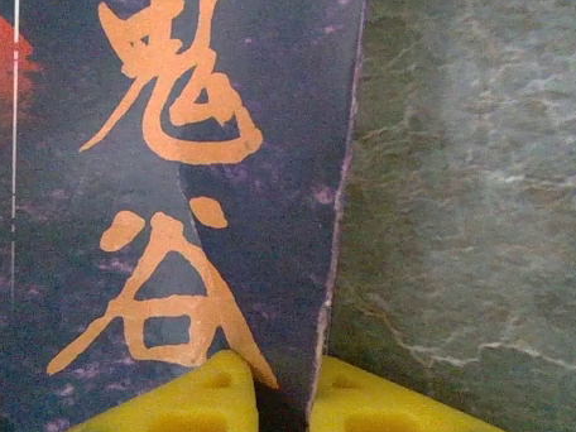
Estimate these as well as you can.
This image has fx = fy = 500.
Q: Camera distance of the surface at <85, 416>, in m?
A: approximately 0.101 m
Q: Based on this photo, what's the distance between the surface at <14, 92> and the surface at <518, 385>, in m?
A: approximately 0.109 m
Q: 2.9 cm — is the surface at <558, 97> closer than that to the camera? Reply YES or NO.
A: NO
